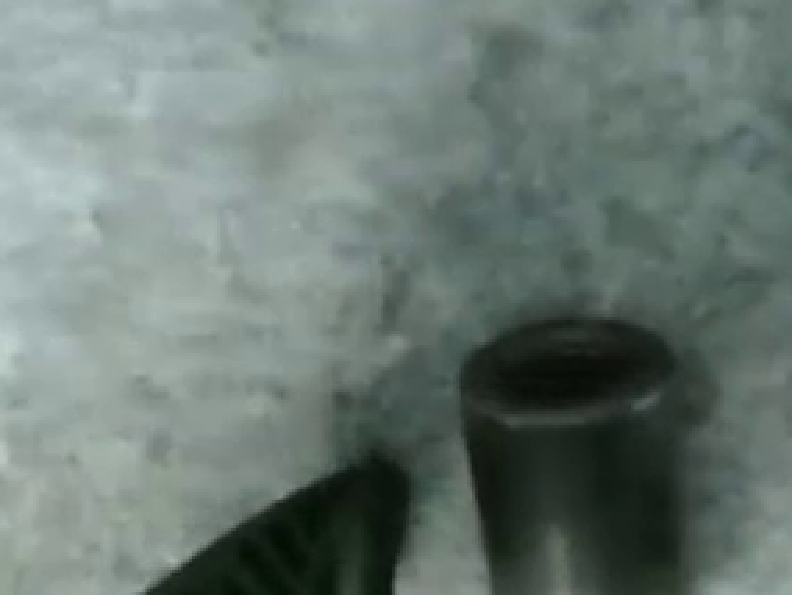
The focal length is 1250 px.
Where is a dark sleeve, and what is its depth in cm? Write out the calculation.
Pixel: (584, 518)
Edges: (483, 540), (683, 527)
Apparent size = sqrt((683 - 483)**2 + (540 - 527)**2) = 200 px
Actual size ~ 1.6 cm
Distance from the camera = focal length * actual size / apparent size = 1250 * 1.6 / 200 = 10.0 cm
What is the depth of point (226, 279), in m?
0.10
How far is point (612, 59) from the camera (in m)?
0.09
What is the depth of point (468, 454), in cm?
9.8
